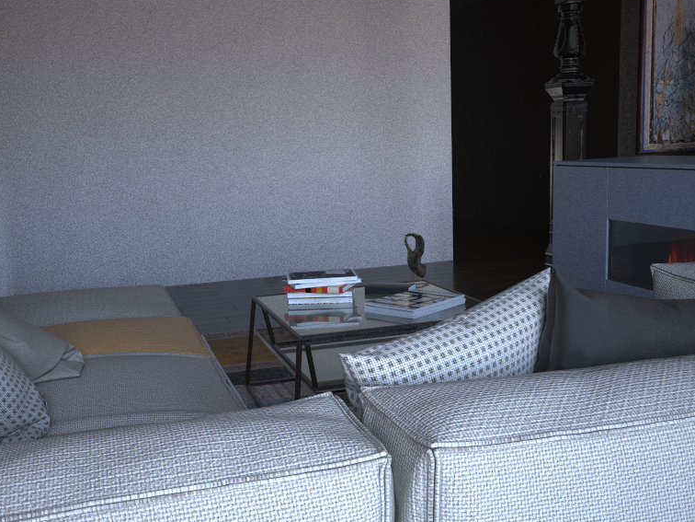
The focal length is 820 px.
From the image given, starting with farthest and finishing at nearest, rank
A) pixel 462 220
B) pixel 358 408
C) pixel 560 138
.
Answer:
pixel 462 220 → pixel 560 138 → pixel 358 408

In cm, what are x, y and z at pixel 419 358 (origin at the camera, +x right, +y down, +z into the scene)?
(11, 15, 130)

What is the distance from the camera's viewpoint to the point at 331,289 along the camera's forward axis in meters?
3.05

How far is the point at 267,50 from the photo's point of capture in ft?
19.8

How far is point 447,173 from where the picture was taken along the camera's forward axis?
658cm

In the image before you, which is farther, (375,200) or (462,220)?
(462,220)

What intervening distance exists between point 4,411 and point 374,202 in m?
4.87

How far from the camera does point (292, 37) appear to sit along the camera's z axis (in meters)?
6.07

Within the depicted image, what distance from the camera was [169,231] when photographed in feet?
19.6

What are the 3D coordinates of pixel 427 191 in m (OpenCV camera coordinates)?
(0.63, -0.54, 6.55)

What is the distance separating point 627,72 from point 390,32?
210 centimetres

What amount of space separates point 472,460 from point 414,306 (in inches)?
71.6

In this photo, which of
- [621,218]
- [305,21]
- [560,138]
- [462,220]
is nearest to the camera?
[621,218]

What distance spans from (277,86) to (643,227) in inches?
124

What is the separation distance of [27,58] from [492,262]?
3728mm

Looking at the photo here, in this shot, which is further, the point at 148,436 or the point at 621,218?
the point at 621,218

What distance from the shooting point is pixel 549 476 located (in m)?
1.04

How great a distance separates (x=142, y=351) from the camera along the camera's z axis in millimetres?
2525

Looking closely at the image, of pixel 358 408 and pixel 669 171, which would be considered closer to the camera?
pixel 358 408

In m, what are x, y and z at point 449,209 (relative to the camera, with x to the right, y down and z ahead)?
(0.81, -0.41, 6.63)

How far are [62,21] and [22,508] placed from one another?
17.4ft

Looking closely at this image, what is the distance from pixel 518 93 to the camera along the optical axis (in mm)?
8513

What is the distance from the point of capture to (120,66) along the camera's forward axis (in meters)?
5.73
